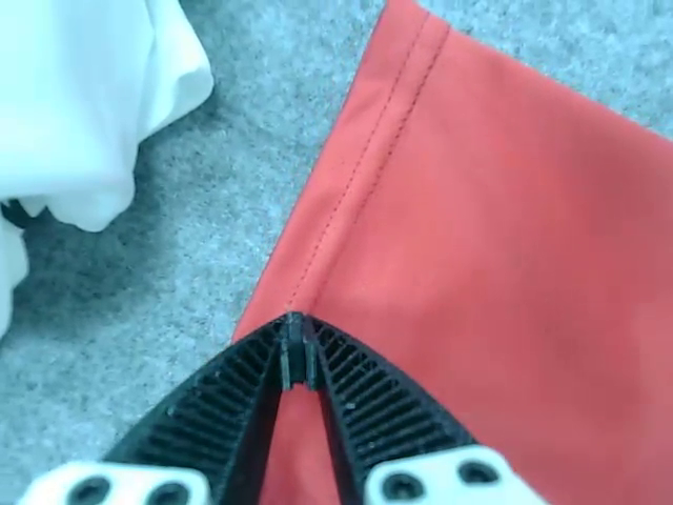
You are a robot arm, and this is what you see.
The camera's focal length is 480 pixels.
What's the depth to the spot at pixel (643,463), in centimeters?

14.3 cm

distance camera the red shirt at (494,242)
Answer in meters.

0.138 m

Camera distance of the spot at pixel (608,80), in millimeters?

144 mm

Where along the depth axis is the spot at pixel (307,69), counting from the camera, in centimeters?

13.9 cm

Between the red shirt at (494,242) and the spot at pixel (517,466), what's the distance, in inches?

2.6 in

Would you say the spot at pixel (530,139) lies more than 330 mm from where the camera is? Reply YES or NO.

NO

